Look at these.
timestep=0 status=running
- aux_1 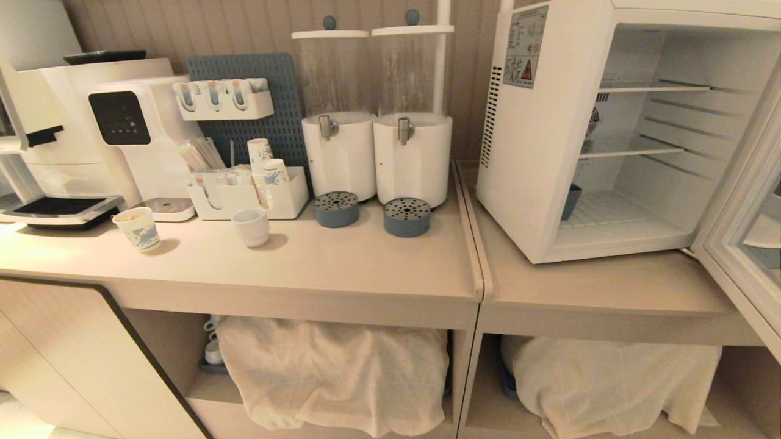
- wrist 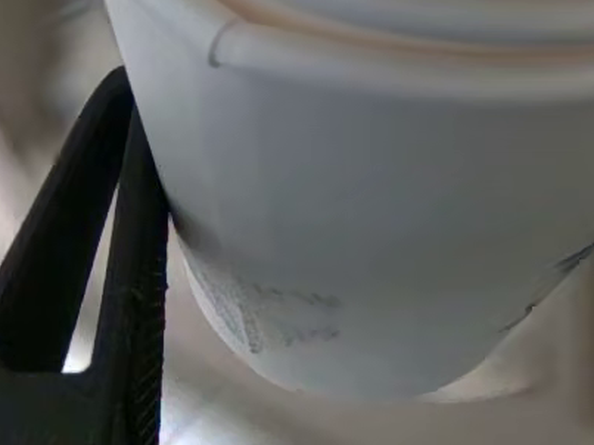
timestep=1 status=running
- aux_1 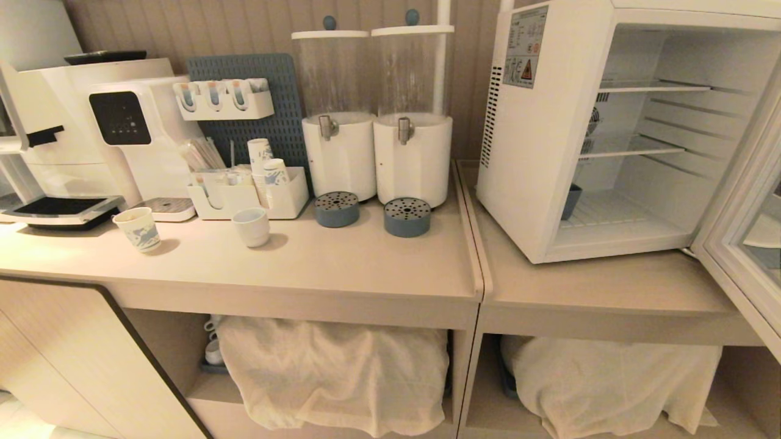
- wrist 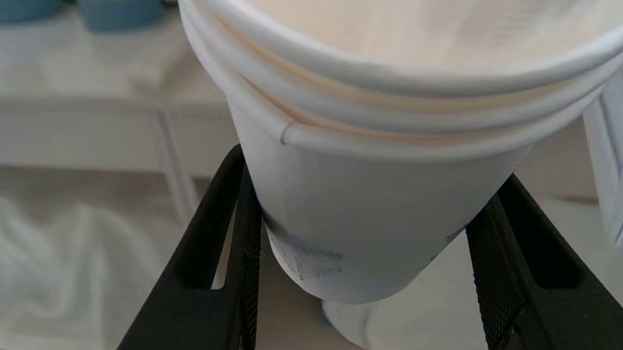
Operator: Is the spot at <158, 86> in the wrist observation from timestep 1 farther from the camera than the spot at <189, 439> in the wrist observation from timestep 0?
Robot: Nope.
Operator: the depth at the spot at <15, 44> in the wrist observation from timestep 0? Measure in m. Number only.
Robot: 1.25
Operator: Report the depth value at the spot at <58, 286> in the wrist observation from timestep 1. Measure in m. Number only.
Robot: 0.81
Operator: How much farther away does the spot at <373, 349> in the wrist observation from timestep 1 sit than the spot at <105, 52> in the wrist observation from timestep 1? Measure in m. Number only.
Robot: 0.15
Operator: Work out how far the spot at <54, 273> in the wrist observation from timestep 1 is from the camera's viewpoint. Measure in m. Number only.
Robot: 0.81
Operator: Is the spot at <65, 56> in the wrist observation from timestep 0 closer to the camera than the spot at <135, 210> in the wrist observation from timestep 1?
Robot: Nope.
